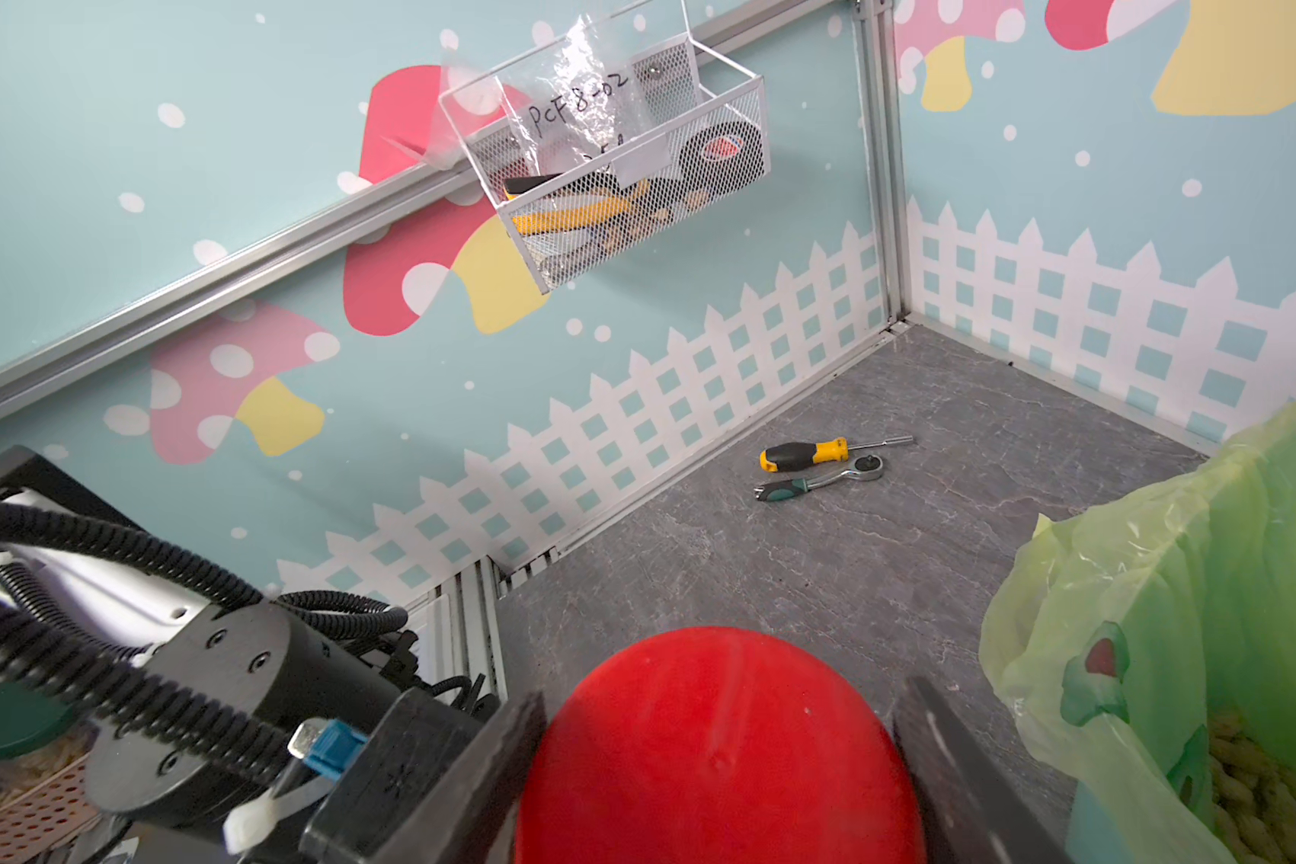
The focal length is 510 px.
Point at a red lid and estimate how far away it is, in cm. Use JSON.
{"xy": [721, 785], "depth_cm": 7.2}
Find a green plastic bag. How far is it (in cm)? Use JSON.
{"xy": [1254, 588], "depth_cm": 22.9}
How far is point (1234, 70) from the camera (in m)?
0.389
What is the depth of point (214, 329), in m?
0.481
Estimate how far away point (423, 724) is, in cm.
11.2
